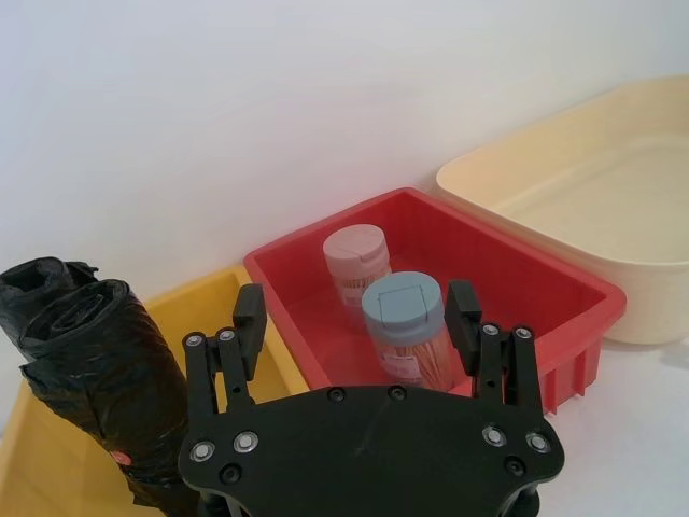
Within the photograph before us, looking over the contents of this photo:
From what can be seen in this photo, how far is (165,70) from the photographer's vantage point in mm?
313

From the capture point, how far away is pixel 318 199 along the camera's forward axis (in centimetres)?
41.2

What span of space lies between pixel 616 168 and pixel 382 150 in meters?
0.340

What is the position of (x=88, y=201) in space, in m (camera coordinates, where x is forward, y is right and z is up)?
(0.317, -0.192, 0.044)

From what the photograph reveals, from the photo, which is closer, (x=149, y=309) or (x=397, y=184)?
(x=149, y=309)

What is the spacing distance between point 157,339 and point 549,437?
0.168 meters

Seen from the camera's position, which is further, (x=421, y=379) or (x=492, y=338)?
(x=421, y=379)

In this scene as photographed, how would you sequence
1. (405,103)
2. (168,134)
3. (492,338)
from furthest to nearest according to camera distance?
(405,103)
(168,134)
(492,338)

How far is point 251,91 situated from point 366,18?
12.3 centimetres

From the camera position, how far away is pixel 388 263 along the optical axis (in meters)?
0.355

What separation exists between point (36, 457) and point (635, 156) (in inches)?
28.10

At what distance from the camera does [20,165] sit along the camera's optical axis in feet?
0.954

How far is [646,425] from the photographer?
263 mm

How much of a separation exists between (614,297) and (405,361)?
0.133m

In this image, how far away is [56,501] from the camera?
11.10 inches

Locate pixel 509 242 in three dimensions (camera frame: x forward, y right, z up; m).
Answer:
(0.322, 0.127, 0.013)

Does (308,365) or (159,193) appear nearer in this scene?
(308,365)

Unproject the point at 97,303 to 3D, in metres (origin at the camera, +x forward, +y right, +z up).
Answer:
(0.186, -0.109, -0.019)

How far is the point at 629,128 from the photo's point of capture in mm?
575

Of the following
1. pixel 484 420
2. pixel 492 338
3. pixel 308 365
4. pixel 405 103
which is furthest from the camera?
pixel 405 103

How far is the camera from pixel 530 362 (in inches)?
5.49

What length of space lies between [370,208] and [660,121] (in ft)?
1.481

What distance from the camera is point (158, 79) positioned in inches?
12.34
